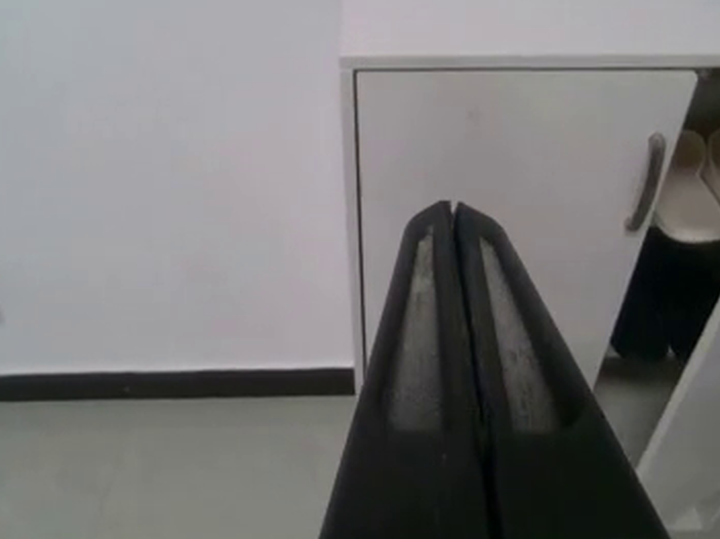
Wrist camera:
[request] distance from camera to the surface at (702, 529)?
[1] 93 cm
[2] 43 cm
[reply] 1
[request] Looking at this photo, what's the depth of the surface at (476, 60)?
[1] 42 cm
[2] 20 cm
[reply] 1
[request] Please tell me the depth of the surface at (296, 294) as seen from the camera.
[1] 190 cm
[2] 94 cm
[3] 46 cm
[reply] 2
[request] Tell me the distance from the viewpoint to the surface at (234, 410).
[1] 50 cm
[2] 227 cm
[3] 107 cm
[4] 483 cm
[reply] 3
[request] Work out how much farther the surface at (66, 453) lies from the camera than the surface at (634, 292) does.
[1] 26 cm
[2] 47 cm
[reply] 1
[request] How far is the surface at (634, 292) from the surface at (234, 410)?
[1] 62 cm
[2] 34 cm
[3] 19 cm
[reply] 1
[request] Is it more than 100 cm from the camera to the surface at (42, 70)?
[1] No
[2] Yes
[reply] 1
